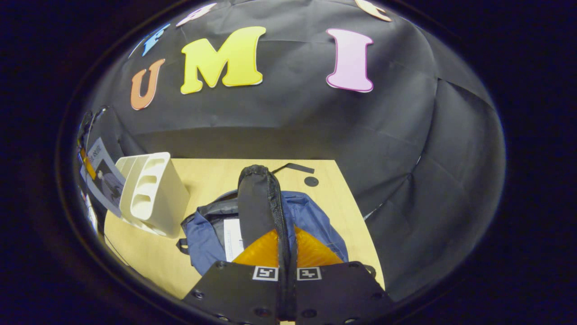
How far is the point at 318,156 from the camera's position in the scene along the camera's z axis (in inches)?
25.93

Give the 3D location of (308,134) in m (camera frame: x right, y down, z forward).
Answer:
(0.088, -0.192, 0.568)

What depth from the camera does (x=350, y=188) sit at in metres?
0.735

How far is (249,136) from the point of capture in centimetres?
57.5

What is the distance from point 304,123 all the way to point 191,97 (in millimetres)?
495

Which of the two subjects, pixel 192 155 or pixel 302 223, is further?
pixel 192 155

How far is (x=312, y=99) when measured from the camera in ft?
1.512

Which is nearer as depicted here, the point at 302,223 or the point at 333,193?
the point at 302,223

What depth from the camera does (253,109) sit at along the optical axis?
0.492 meters

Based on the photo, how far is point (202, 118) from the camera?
50.6 centimetres

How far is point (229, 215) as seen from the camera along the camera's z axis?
15.71 inches

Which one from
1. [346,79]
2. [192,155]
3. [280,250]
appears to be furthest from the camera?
[192,155]

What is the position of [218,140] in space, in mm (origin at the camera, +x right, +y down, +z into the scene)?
(-295, -179, 587)

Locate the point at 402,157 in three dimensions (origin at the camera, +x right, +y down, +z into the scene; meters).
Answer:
(0.561, -0.103, 0.552)

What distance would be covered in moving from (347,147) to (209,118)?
23.69 inches

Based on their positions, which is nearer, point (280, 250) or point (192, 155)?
point (280, 250)

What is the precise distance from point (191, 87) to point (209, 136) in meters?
0.274

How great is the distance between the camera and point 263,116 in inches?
20.17

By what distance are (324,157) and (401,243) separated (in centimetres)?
76.1

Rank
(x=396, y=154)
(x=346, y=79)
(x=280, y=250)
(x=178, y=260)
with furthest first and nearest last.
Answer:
(x=396, y=154)
(x=346, y=79)
(x=178, y=260)
(x=280, y=250)

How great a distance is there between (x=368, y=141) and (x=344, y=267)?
62.4 centimetres

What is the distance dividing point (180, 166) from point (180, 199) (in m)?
0.314

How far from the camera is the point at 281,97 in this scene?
0.460 meters
